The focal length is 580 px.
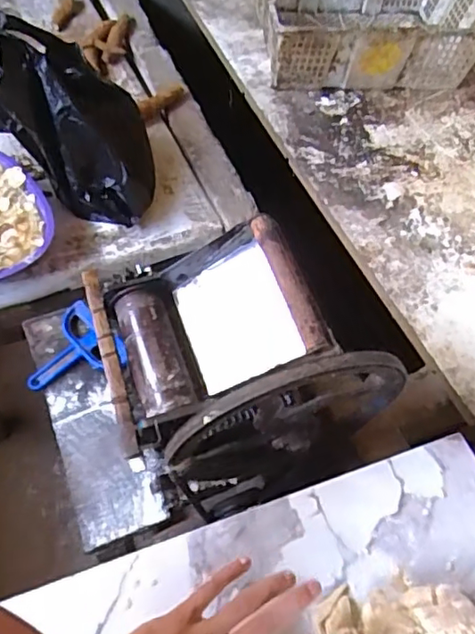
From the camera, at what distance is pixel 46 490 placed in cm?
136.6

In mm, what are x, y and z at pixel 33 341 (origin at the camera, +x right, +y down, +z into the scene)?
(-314, 34, 892)

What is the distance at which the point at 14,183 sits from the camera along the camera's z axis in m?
0.980

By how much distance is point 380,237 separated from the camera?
3.483 feet

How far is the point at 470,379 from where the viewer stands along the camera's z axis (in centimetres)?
92.1

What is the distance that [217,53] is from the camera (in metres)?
1.297

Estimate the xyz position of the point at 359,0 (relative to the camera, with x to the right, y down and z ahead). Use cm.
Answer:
(31.3, -81.4, 144.0)

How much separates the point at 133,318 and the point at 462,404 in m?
0.536

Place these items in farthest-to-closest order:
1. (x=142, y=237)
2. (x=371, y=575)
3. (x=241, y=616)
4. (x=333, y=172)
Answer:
(x=333, y=172)
(x=142, y=237)
(x=371, y=575)
(x=241, y=616)

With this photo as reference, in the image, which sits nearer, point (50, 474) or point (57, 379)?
point (57, 379)

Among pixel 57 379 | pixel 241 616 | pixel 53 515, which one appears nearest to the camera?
pixel 241 616

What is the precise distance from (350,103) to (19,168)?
0.717 m

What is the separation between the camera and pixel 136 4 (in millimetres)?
1421

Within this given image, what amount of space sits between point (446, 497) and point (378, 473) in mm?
69

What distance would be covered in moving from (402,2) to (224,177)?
77.3 cm

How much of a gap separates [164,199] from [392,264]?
432 mm

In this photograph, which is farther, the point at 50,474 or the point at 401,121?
the point at 50,474

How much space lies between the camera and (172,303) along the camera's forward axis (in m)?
0.711

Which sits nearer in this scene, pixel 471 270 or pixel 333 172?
pixel 471 270

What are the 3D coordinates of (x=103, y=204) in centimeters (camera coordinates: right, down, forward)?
(-23.6, -20.0, 100.4)

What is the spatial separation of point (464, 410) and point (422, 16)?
107.1cm

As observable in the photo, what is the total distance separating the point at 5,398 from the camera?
139.8cm

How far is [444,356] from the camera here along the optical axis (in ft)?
3.075
